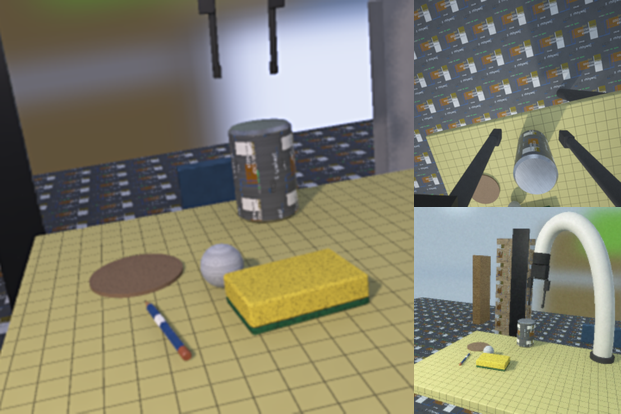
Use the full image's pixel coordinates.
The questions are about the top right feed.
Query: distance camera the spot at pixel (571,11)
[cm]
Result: Roughly 95.6 centimeters from the viewpoint.
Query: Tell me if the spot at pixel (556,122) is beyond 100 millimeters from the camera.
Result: yep
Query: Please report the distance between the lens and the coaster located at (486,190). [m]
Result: The camera is 0.321 meters from the coaster located at (486,190).
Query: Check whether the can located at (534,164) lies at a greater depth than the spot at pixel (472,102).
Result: nope
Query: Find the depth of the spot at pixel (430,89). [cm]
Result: Close to 117.6 centimeters.
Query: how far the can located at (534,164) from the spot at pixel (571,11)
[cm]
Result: Close to 124.8 centimeters.
